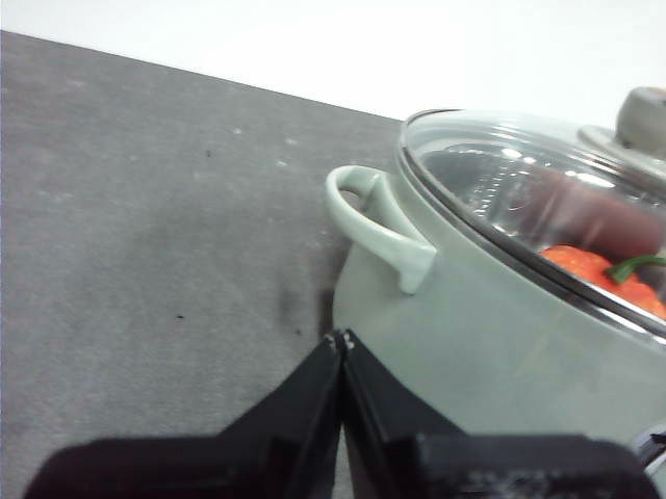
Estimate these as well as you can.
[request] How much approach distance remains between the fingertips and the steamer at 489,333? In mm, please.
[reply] 42 mm.
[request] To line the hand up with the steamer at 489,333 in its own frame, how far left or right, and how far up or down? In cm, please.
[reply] Right: 5.6 cm; down: 2.0 cm.
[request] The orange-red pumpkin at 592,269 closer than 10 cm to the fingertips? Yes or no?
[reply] No.
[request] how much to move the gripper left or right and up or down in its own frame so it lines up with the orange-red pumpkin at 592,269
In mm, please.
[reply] Right: 139 mm; down: 30 mm.
